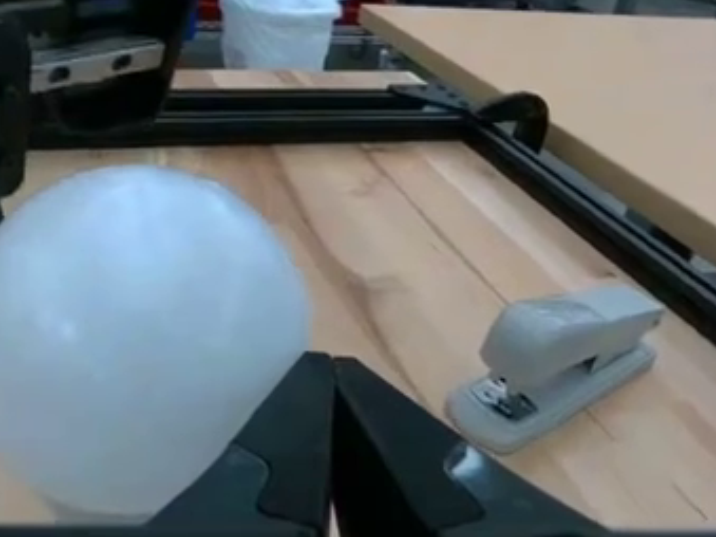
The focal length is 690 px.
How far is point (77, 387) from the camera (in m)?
0.105
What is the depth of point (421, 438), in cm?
7.5
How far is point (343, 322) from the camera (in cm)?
34.7
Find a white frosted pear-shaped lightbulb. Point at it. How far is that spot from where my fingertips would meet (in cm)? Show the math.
Where the fingertips would meet: pixel (325, 375), depth ≈ 10.9 cm
White frosted pear-shaped lightbulb: pixel (134, 330), depth ≈ 10.5 cm
Forward = object depth - fingertip depth = 10.5 - 10.9 = -0.4 cm
Right of the fingertips ≈ -3.0 cm
Down from the fingertips ≈ -0.8 cm
Distance = sqrt(forward^2 + right^2 + down^2) = sqrt((-0.4)^2 + (-3.0)^2 + (-0.8)^2) = 3.1 cm
